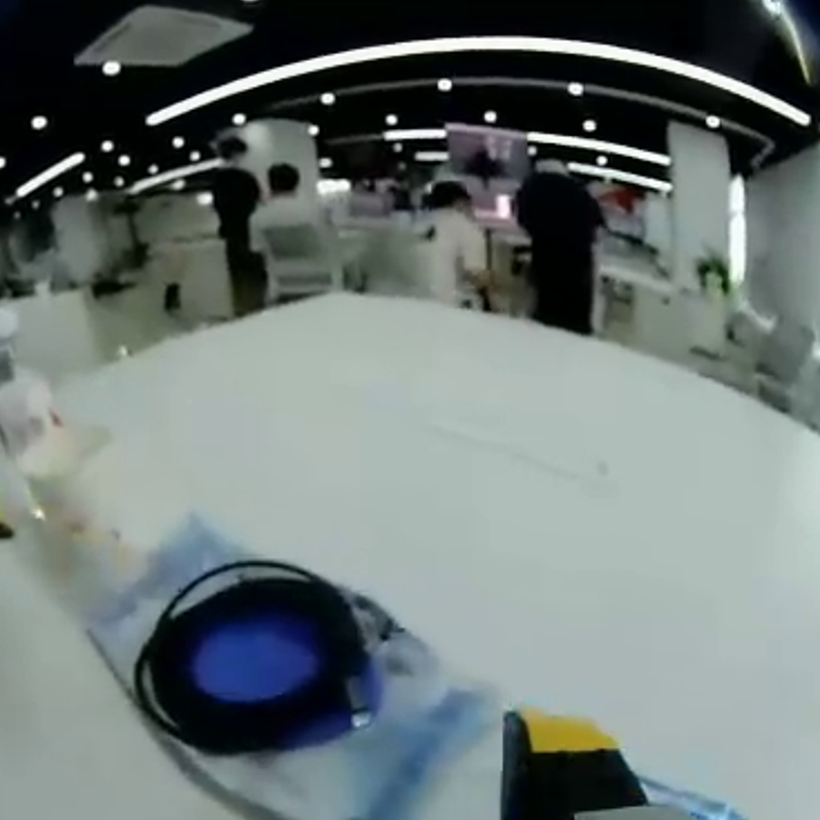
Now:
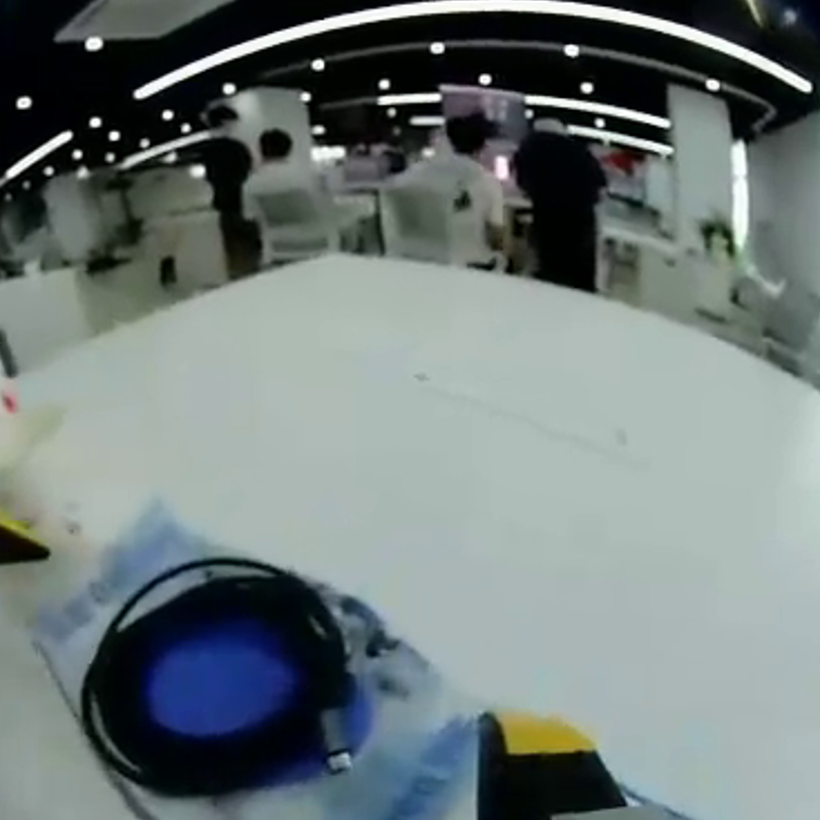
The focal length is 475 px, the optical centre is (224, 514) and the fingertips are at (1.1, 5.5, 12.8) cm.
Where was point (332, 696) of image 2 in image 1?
[352, 669]
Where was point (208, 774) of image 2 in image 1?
[250, 734]
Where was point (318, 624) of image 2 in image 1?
[339, 615]
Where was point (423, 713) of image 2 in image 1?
[426, 686]
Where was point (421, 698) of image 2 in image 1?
[423, 675]
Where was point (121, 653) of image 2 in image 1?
[169, 637]
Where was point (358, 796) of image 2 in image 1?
[377, 748]
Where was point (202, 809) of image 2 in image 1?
[245, 763]
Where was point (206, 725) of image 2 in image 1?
[248, 693]
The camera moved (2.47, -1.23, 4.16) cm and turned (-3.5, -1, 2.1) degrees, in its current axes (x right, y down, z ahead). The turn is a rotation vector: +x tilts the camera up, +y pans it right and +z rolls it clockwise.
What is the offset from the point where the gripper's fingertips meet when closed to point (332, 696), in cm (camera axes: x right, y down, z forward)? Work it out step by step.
Match in image 1: (352, 669)
Lens distortion: small
With the camera's turn undone = (352, 669) rotated by (3.5, 1, -2.1) degrees = (364, 633)
Shift in y = 633 − 696 = -63 px
Pixels from centre = 633 − 514 = 119 px
Depth = (focal length × move down − pixels from centre × move ahead) ÷ shift = (475 × (-1.23) − 119 × 4.16) ÷ (-63) = (-584.25 − 495.04) ÷ (-63) = -1079.29 ÷ (-63) = 17.1 cm
Right of the camera ≈ 4.2 cm
Down from the camera ≈ 7.1 cm
From the fingertips = (right, down, depth) − fingertips = (4.2, 7.1, 17.1) − (1.1, 5.5, 12.8) = (3.1, 1.6, 4.3) cm
Between the fingers? no
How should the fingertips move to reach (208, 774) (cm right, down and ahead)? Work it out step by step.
Match in image 1: (250, 734)
Lens distortion: too large to triangulate
Depth by eye ≈ 15.4 cm
Right of the camera ≈ -0.6 cm
Down from the camera ≈ 9.5 cm
From the fingertips = (right, down, depth) − fingertips = (-0.6, 9.5, 15.4) − (1.1, 5.5, 12.8) = (-1.7, 4.0, 2.6) cm
Between the fingers? no
